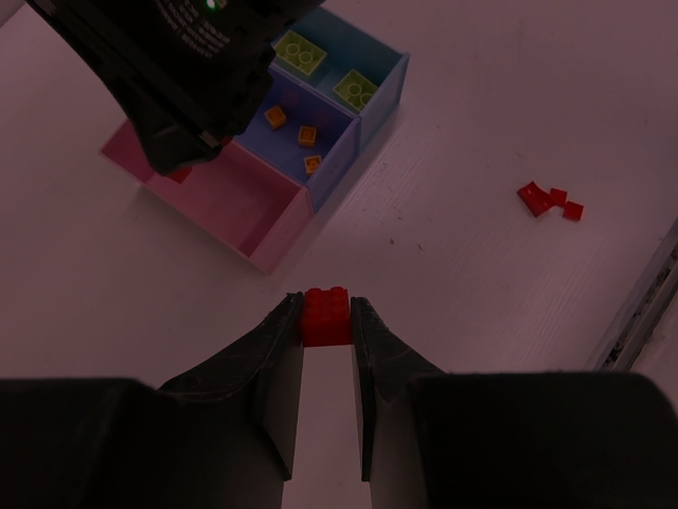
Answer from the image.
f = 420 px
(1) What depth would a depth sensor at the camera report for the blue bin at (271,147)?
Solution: 41.5 centimeters
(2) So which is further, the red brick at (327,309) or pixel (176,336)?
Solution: Pixel (176,336)
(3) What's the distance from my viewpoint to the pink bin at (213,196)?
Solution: 40.6 centimeters
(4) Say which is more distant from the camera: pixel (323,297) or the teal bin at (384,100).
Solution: The teal bin at (384,100)
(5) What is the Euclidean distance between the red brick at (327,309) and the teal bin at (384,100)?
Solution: 28.2 centimeters
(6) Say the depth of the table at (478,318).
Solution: 38.1 centimeters
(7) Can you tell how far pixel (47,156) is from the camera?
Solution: 42.1 centimeters
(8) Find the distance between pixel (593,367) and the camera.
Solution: 37.1 centimeters
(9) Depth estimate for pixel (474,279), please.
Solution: 38.8 centimeters
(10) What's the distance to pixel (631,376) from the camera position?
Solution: 3.4 centimeters
